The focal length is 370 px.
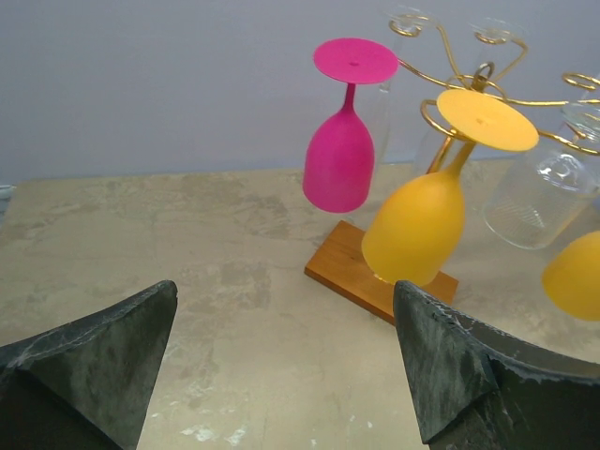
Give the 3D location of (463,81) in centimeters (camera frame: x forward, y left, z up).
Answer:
(34.3, -15.1, 14.0)

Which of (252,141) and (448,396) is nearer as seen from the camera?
(448,396)

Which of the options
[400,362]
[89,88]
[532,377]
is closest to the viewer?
[532,377]

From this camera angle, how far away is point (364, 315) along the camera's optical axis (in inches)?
20.84

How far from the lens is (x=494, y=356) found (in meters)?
0.074

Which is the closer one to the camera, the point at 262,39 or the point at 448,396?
the point at 448,396

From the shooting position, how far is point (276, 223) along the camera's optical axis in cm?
62.4

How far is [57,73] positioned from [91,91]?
0.146ft

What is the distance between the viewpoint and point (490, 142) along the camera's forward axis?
0.239 meters

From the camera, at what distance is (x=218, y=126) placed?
0.633 metres

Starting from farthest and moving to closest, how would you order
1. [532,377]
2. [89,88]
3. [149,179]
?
[149,179] > [89,88] > [532,377]

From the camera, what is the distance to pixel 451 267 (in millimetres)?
610

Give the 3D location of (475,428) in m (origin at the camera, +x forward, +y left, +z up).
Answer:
(0.080, -0.038, -0.044)

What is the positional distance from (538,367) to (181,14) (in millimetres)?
571

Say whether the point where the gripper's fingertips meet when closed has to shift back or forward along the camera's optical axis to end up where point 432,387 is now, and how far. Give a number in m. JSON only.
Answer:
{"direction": "back", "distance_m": 0.044}

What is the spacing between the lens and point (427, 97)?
0.700 meters

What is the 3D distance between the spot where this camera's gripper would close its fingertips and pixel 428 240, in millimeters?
199

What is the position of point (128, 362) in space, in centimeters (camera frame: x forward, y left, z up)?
(10.6, 5.2, -3.9)

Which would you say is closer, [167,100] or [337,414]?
[337,414]

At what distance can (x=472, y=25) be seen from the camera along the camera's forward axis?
0.568 meters

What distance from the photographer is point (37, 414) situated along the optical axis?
70 millimetres

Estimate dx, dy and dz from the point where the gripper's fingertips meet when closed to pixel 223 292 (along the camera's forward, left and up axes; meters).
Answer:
(0.377, 0.109, -0.067)

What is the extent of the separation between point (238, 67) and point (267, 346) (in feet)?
1.372

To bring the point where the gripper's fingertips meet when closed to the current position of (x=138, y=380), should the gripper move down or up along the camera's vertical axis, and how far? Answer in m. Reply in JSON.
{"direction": "down", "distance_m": 0.023}

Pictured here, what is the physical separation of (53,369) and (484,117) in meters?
0.285

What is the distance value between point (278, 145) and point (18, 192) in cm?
44.7

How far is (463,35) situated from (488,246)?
0.370 metres
